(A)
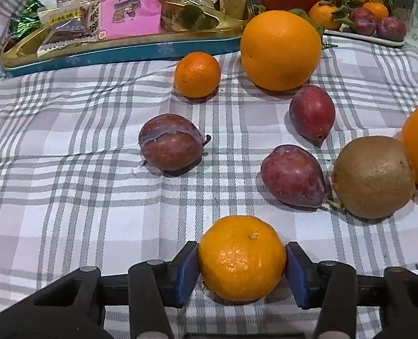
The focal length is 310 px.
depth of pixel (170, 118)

Approximately 20.3 centimeters

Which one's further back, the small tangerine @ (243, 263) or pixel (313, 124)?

Pixel (313, 124)

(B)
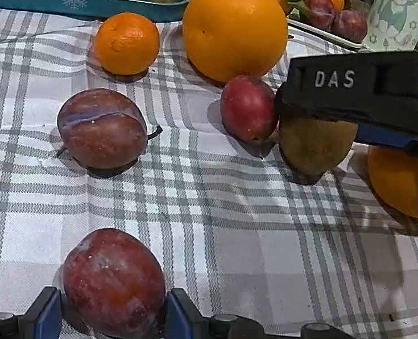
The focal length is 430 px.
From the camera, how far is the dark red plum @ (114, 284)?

Approximately 13.2 centimeters

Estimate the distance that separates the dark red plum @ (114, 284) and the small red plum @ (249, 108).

Approximately 13.6 centimeters

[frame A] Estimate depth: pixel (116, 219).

Approximately 19.4 centimeters

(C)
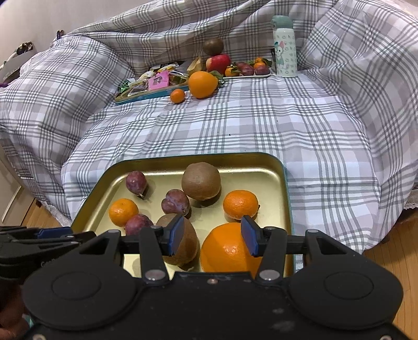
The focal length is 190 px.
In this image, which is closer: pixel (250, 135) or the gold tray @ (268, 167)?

The gold tray @ (268, 167)

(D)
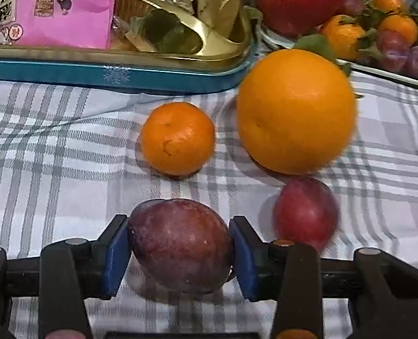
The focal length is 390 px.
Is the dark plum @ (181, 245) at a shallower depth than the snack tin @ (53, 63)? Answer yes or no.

Yes

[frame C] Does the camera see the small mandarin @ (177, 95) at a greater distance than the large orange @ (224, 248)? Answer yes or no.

Yes

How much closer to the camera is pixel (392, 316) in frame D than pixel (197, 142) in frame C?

27.8 centimeters

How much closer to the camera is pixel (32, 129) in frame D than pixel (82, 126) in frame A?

3.5 centimeters

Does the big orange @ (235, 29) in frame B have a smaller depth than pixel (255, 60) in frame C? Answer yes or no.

Yes

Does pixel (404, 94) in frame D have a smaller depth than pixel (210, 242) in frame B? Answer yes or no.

No

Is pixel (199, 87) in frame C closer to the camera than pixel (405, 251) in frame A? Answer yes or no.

No

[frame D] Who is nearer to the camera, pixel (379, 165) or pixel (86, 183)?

Pixel (86, 183)

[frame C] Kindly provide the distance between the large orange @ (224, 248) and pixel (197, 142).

Approximately 23.2 centimeters

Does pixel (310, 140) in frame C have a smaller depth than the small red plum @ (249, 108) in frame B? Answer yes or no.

No

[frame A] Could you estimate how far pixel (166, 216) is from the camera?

Approximately 19.4 centimeters

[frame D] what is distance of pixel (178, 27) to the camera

Approximately 23.2 centimeters

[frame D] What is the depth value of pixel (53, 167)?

Approximately 19.9 centimeters

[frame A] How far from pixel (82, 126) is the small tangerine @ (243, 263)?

Approximately 18.5 centimeters

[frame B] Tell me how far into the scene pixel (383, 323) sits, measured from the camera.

Approximately 21.3 centimeters

